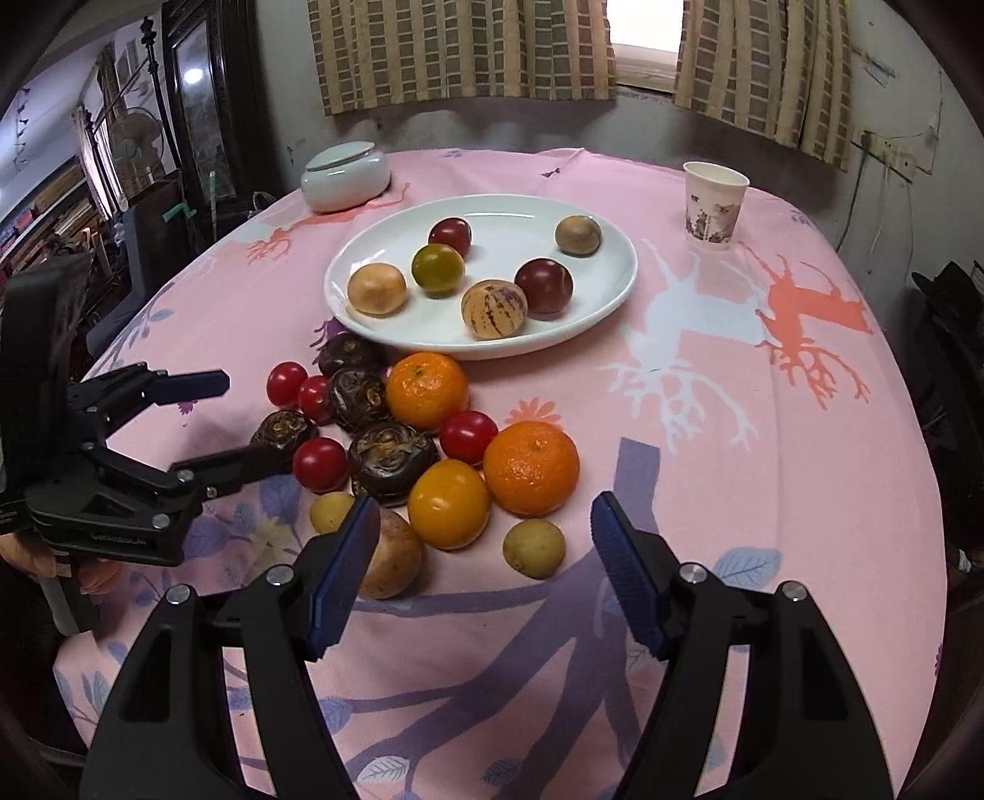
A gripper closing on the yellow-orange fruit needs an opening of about 4 cm.
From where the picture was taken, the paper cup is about 29 cm away.
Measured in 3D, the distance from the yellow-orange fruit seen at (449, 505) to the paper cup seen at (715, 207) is 36 cm.
